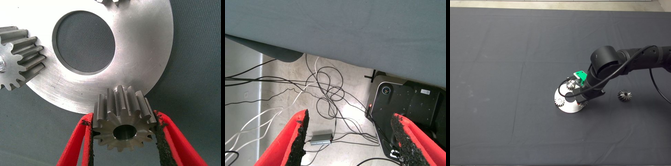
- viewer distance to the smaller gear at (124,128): 9.1 cm
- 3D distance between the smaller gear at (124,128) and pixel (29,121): 12.8 cm
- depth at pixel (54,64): 11.2 cm
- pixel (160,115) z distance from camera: 8.2 cm
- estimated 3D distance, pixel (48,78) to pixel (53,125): 6.8 cm
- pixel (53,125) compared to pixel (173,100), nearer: pixel (173,100)
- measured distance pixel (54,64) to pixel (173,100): 11.6 cm
